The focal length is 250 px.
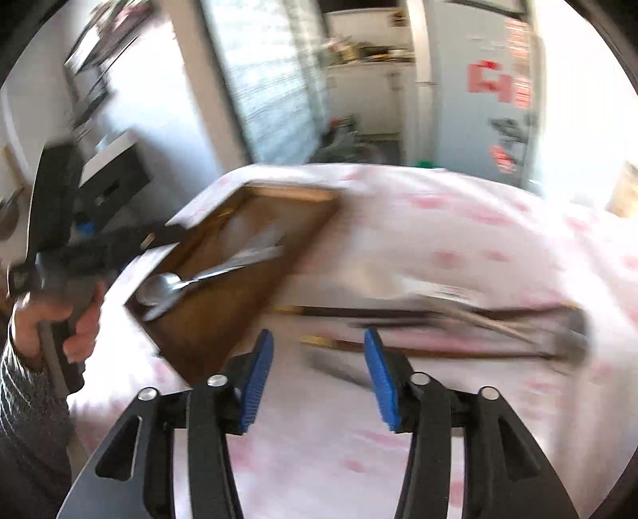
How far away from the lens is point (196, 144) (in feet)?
2.130

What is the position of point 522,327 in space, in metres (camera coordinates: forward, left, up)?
(0.159, -0.185, -0.052)

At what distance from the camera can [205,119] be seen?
59.8cm

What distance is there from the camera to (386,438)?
5.40 inches

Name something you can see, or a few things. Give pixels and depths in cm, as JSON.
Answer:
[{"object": "pink-patterned tablecloth", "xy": [458, 223], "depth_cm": 26.1}, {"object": "loose utensils", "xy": [495, 325], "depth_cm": 16.8}, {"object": "metal spoon", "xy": [160, 289], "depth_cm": 25.8}]

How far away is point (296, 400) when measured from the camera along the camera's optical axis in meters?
0.169

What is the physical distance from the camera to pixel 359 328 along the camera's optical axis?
202mm

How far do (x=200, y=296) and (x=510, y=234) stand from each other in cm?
37.9

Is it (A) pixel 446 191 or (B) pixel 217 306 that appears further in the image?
(A) pixel 446 191

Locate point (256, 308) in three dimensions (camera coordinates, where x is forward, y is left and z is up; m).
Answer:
(0.229, 0.059, -0.038)

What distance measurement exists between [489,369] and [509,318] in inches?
2.17

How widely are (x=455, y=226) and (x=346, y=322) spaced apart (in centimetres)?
17.8

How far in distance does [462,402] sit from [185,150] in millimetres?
907

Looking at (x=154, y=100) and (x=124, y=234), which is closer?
(x=124, y=234)

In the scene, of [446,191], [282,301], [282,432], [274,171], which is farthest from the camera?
[274,171]

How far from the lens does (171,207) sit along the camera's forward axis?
926mm

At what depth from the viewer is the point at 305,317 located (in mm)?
220

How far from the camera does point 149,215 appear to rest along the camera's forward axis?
1019 mm
